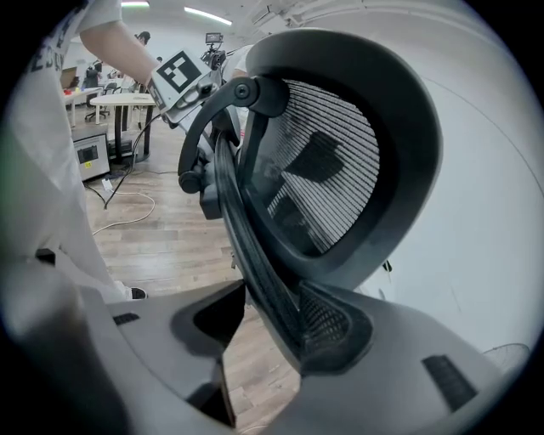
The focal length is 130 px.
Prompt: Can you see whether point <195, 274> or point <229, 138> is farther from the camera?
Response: The more distant is point <195, 274>.

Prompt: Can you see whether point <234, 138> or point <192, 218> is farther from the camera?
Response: The more distant is point <192, 218>.

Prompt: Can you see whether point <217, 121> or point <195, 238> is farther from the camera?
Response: The more distant is point <195, 238>.

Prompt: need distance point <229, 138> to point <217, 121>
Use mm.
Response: Roughly 46 millimeters.

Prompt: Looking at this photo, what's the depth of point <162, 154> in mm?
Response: Maybe 1342 millimeters.

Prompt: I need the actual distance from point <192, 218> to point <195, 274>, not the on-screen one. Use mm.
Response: I get 516 millimeters.

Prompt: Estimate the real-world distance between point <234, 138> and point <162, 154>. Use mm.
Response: Roughly 1960 millimeters in a straight line.

